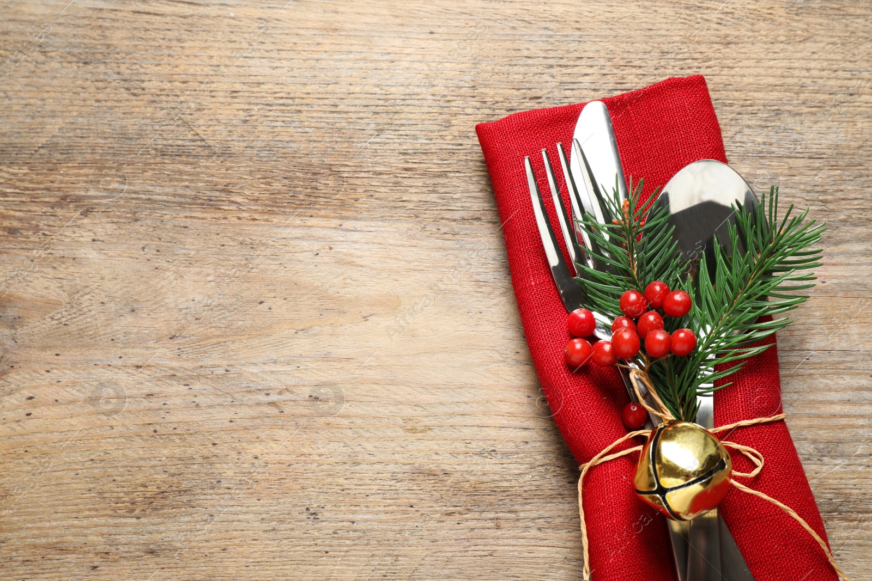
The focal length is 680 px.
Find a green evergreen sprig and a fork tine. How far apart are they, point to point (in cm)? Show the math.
Green evergreen sprig: pixel (710, 283), depth: about 24.3 cm
Fork tine: pixel (552, 246), depth: about 27.0 cm
Difference in the image plane: about 5.4 cm
Depth difference = 27.0 - 24.3 = 2.7 cm
Straight-line distance = sqrt(difference in the image plane^2 + depth difference^2) = sqrt(5.4^2 + 2.7^2) = 6.0 cm
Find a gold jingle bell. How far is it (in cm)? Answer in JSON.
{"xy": [683, 470], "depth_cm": 21.6}
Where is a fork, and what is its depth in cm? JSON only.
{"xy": [571, 237], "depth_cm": 26.9}
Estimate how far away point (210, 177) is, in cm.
29.7
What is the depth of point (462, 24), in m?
0.304
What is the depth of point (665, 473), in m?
0.218
